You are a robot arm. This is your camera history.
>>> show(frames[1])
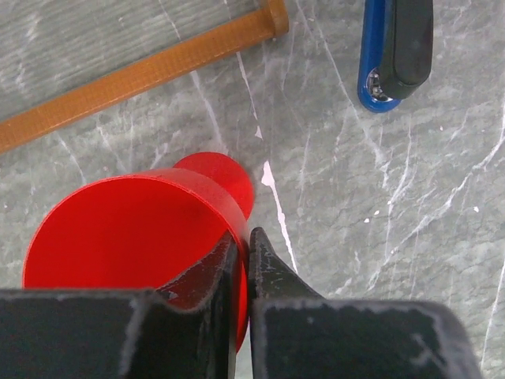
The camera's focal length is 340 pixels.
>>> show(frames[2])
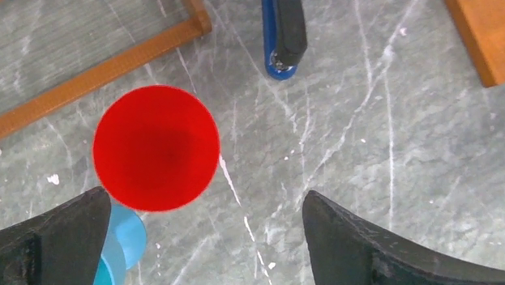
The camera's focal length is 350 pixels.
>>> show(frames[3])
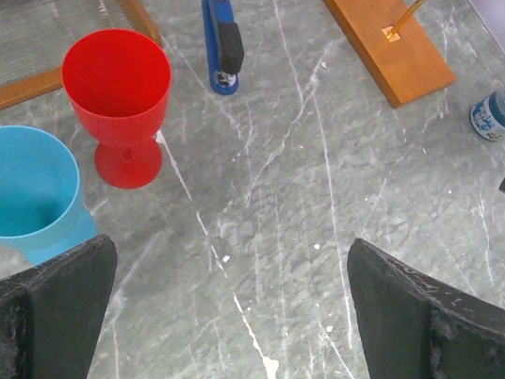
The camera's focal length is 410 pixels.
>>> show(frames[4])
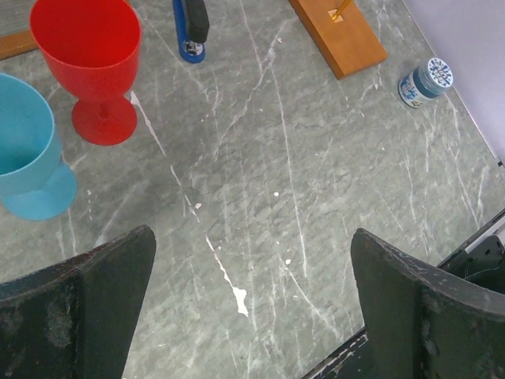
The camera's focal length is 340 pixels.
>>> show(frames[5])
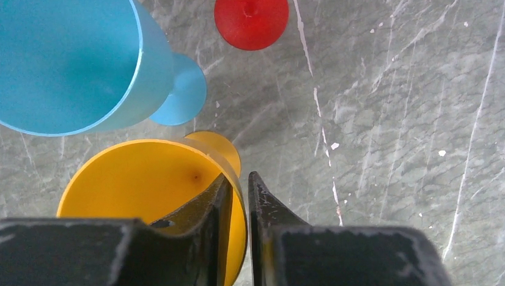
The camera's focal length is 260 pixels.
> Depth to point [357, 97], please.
It's 271 millimeters away.
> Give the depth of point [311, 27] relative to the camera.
Roughly 267 millimeters.
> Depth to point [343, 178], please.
I'd estimate 277 millimeters.
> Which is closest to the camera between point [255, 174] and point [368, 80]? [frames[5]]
Point [255, 174] is nearer.
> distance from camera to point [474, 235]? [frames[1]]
Roughly 284 millimeters.
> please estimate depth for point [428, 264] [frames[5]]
Roughly 32 millimeters from the viewpoint.
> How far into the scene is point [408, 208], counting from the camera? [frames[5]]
I'd say 278 millimeters.
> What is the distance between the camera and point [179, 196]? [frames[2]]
Roughly 222 millimeters from the viewpoint.
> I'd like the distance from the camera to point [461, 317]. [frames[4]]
The camera is 64 millimeters from point [461, 317].
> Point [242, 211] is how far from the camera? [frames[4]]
Roughly 465 millimeters from the viewpoint.
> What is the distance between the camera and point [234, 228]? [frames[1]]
Approximately 128 millimeters.
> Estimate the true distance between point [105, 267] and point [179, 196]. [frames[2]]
Straight line: 70 millimeters.
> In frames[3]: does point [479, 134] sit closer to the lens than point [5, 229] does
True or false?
false
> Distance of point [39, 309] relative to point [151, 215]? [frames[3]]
roughly 364 millimeters
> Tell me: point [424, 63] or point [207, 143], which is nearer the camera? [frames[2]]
point [207, 143]
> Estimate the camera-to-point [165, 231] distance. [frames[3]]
About 450 millimeters from the camera.
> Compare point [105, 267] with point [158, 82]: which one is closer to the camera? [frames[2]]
I'd say point [105, 267].
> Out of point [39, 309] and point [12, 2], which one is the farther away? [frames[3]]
That's point [12, 2].
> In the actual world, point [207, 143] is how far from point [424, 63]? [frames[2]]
They're about 328 millimeters apart.
